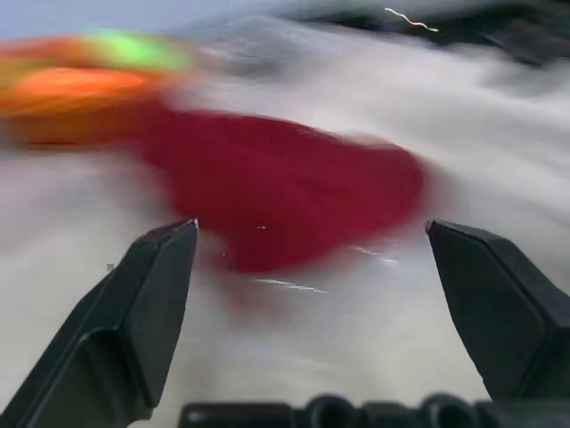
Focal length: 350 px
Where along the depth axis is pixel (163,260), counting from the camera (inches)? 2.9 in
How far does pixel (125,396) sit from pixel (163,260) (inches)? 1.0 in
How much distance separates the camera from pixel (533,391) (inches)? 2.5 in
